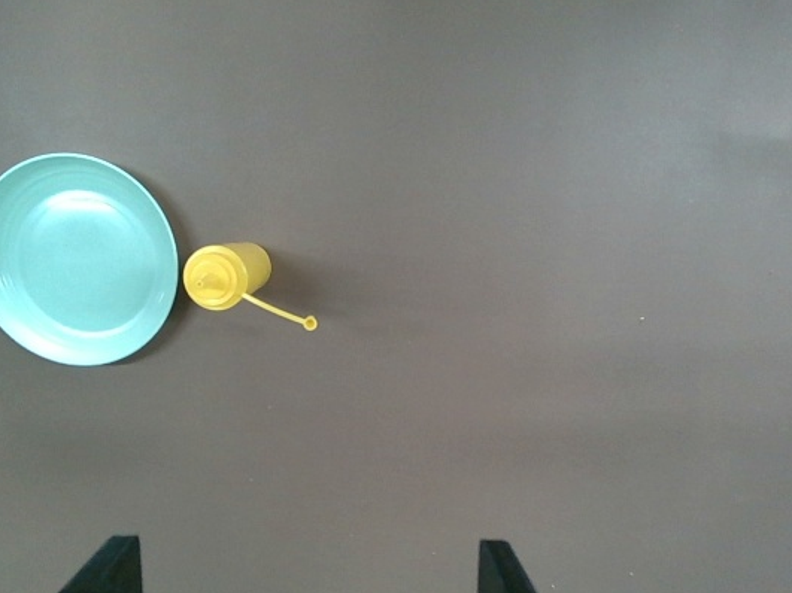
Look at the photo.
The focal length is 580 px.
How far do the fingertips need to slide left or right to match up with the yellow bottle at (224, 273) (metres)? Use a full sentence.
The lateral move that lines the hand up with the yellow bottle at (224, 273) is 0.078 m to the left.
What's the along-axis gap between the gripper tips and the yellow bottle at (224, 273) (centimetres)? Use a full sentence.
The gripper's remaining advance to be level with the yellow bottle at (224, 273) is 25.9 cm.
